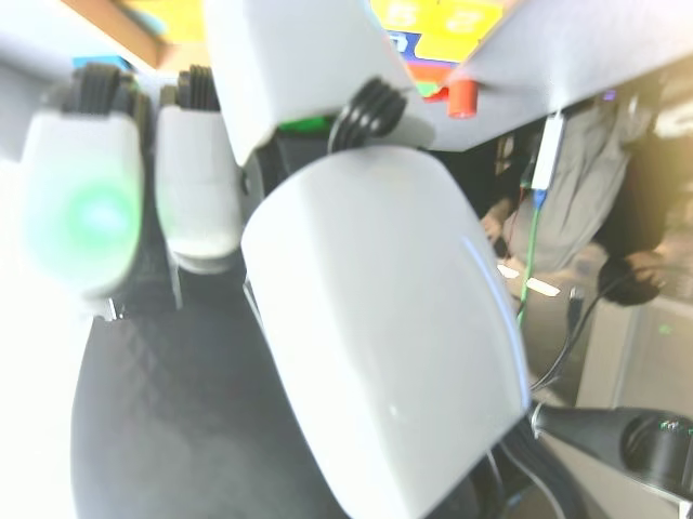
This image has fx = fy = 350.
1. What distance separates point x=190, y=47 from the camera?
Approx. 11.0 inches
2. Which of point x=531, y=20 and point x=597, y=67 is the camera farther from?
Point x=597, y=67
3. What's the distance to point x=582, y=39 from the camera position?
Approx. 9.6 inches
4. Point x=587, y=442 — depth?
Approx. 17.8 inches
